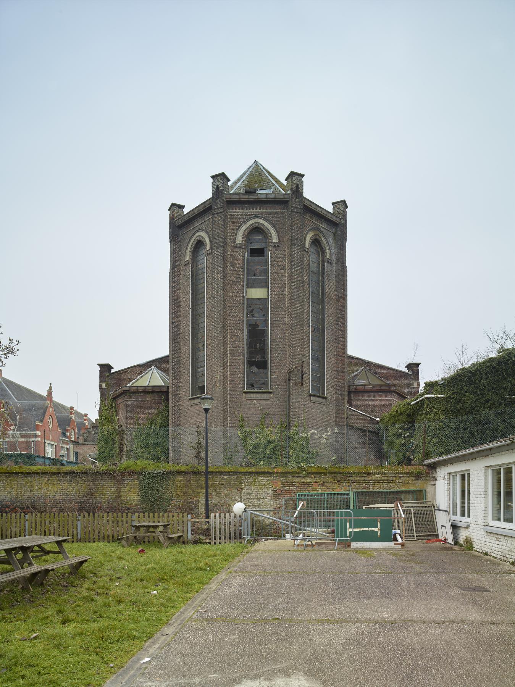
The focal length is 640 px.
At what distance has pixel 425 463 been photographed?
21.0 m

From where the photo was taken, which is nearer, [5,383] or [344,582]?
[344,582]

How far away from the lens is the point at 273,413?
1102 inches

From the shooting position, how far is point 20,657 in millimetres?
6703

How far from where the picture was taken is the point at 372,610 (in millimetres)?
8852

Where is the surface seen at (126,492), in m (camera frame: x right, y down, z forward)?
(-4.45, 5.04, 21.59)

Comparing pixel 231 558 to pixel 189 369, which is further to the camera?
pixel 189 369

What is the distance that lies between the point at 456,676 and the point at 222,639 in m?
2.72

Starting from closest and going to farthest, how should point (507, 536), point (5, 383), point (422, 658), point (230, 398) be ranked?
point (422, 658)
point (507, 536)
point (230, 398)
point (5, 383)

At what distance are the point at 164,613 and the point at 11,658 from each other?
8.72 ft

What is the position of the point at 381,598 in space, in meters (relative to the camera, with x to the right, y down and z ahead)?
(1.90, 3.90, 9.73)

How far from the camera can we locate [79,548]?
16.4 m

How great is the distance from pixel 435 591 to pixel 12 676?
666 centimetres

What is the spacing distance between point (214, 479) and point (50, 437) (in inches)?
2301

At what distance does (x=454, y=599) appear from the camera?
9.61 meters

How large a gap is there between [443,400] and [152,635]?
18.2 m

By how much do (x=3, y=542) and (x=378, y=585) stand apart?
634 cm

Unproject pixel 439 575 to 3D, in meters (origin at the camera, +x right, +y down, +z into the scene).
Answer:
(3.42, 4.35, 11.95)

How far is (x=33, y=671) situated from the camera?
634 cm

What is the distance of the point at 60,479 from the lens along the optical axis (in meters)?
21.8

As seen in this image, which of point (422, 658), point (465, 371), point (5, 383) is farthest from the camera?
point (5, 383)

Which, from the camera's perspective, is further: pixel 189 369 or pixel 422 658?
pixel 189 369

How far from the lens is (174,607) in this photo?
9.36m
